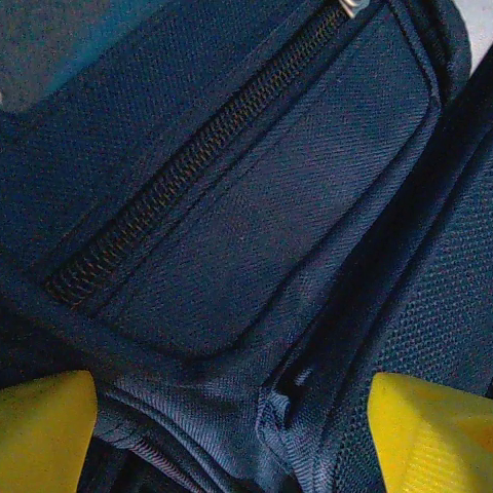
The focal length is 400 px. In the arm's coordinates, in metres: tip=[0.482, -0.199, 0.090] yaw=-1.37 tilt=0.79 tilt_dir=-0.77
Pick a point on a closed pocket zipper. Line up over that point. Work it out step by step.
Closed pocket zipper: pixel (184, 175)
Going straight down, the gripper lands at: (198, 376)
Gap right in the picture: about -0.004 m
Gap up in the picture: about 0.051 m
Picture right, in the arm's axes = (cos(yaw), sin(yaw)) = (cos(-1.37), sin(-1.37)) = (0.199, -0.980)
Picture up, in the arm's axes = (-sin(yaw), cos(yaw)) = (0.980, 0.199)
Move = gap right * picture right + gap up * picture up = -0.004 * (0.199, -0.980) + 0.051 * (0.980, 0.199) = (0.049, 0.014) m
Target = tip + move = (0.482, -0.199) + (0.049, 0.014) = (0.531, -0.185) m
Distance to move = sqrt(0.049^2 + 0.014^2) = 0.051 m
Lined up already (within 0.02 m)? 0.051 >= 0.02, so no
